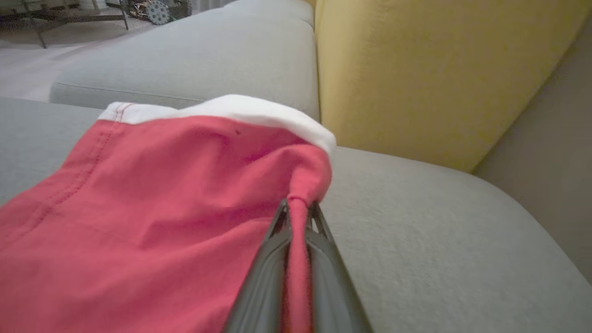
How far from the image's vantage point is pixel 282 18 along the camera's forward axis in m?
1.114

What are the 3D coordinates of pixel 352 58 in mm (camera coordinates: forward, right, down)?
(344, 85, -195)

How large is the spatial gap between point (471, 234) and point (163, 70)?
56.9 cm

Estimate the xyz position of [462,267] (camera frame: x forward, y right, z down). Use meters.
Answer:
(0.188, 0.139, 0.068)

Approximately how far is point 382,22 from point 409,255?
11.61 inches

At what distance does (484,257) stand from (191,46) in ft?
2.209

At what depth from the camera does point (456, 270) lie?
184mm

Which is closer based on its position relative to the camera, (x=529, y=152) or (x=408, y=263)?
(x=408, y=263)

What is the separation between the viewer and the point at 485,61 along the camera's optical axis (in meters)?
0.300

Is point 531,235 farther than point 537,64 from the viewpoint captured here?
No

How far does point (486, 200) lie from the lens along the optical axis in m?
0.288

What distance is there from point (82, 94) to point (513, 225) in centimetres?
70.9

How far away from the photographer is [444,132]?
37.4 cm

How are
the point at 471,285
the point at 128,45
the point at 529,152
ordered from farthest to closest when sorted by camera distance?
the point at 128,45 > the point at 529,152 > the point at 471,285

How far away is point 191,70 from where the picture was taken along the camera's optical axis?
1.505 feet

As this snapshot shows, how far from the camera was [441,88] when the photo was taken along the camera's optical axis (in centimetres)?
32.9

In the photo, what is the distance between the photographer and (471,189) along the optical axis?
305 mm

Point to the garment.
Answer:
[162,203]
